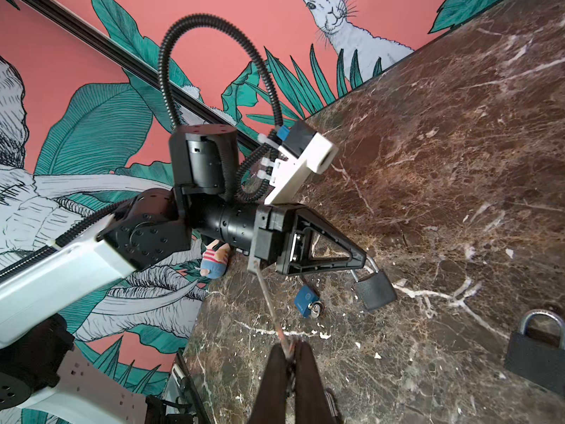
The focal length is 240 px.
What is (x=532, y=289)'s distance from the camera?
0.187 m

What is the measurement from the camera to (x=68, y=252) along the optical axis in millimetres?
247

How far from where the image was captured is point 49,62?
0.641 m

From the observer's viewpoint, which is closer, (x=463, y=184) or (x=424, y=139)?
(x=463, y=184)

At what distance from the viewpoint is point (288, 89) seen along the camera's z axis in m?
0.646

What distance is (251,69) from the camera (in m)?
0.634

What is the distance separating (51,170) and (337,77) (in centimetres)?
75.6

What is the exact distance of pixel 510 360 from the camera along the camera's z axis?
175 millimetres

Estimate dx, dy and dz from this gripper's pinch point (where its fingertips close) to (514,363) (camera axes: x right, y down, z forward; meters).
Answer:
(0.175, 0.054, 0.080)

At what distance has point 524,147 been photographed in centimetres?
23.0

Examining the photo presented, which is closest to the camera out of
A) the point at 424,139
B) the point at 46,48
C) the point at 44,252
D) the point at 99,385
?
the point at 44,252

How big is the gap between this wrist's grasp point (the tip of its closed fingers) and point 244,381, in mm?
431

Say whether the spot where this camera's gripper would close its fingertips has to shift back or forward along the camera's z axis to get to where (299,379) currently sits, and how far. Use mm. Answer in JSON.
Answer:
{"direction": "back", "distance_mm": 24}

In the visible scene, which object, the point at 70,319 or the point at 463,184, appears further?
the point at 70,319

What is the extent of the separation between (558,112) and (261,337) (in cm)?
48.9

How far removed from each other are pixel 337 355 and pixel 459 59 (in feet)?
1.359

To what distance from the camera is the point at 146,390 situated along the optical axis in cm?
73.5

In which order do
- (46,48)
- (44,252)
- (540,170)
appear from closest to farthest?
(540,170), (44,252), (46,48)

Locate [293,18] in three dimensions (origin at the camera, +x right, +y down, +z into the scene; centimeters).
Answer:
(2.2, -35.8, 48.1)

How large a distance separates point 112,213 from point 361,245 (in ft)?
1.053

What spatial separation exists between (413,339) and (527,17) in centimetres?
37.1

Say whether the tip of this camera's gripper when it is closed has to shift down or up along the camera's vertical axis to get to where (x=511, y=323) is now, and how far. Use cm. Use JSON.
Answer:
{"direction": "down", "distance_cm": 3.2}

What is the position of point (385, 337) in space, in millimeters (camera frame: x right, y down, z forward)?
(118, 135, 265)

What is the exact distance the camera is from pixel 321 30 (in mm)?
480

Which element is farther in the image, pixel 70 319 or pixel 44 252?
pixel 70 319

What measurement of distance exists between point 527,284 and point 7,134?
38.59 inches

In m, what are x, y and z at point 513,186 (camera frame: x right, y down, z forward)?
(0.224, -0.023, 0.224)
